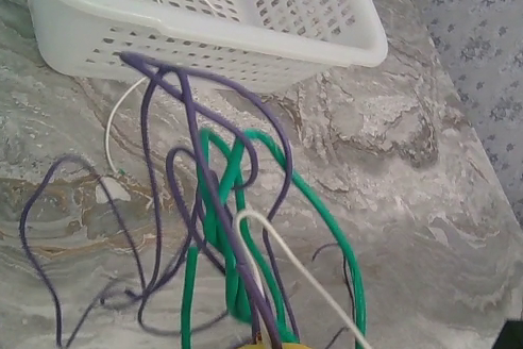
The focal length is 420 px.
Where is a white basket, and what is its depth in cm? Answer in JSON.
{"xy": [293, 18], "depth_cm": 36.7}
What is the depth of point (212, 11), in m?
0.37
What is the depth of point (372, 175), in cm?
43.4
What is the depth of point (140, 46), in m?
0.23
